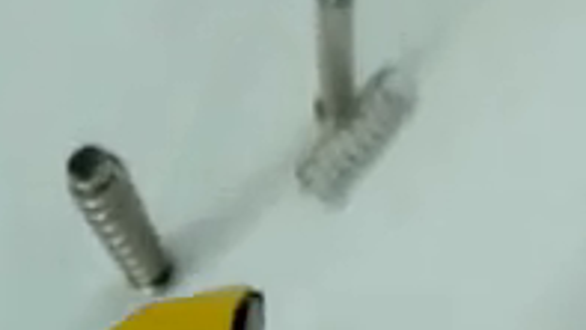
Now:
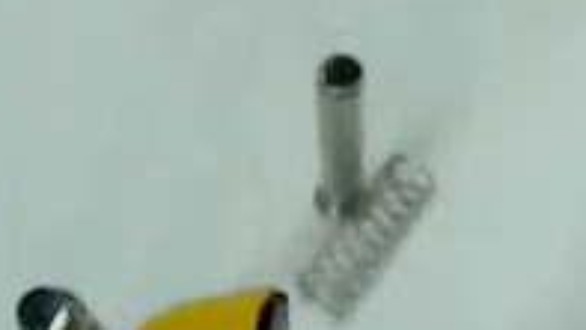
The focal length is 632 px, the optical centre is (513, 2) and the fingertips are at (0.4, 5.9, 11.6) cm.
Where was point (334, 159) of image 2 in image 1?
[330, 70]
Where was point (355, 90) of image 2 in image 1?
[346, 2]
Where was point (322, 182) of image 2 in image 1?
[320, 95]
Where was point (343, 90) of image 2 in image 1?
[336, 0]
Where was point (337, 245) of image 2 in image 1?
[332, 144]
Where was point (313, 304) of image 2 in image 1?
[310, 194]
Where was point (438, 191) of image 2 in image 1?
[424, 101]
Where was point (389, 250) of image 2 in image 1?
[379, 149]
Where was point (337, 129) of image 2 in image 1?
[332, 42]
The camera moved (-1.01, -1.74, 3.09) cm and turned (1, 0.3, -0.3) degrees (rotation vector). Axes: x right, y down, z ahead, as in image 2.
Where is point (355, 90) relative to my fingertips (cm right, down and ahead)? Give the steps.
Match in image 1: (346, 2)
Lens distortion: small
With the camera's turn undone = (346, 2) rotated by (-1, -0.3, 0.3) degrees = (342, 12)
Parallax in y = 12 - 90 = -78 px
Pixels from centre = 12 - 2 = 10 px
Depth = (focal length · move down - pixels from centre · move ahead) / parallax = (632 · (-1.74) - 10 · 3.09) / (-78) = (-1099.68 - 30.9) / (-78) = -1130.58 / (-78) = 14.5 cm
Right of the camera = (x - centre x) · depth / focal length = (355 - 513) · 14.5 / 632 = -3.6 cm
Down from the camera = (y - centre y) · depth / focal length = (90 - 2) · 14.5 / 632 = 2.0 cm
From the fingertips = (right, down, depth) - fingertips = (-3.6, 2.0, 14.5) - (0.4, 5.9, 11.6) = (-4.0, -3.9, 2.9) cm
Would the fingertips close on that exact spot? no
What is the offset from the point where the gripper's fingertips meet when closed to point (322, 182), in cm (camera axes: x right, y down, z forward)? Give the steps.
Match in image 1: (320, 95)
Lens distortion: too large to triangulate
Depth by eye ≈ 16.5 cm
Right of the camera ≈ -5.3 cm
Down from the camera ≈ 5.0 cm
From the fingertips = (right, down, depth) - fingertips = (-5.3, 5.0, 16.5) - (0.4, 5.9, 11.6) = (-5.7, -0.9, 4.9) cm
Would the fingertips close on that exact spot? no
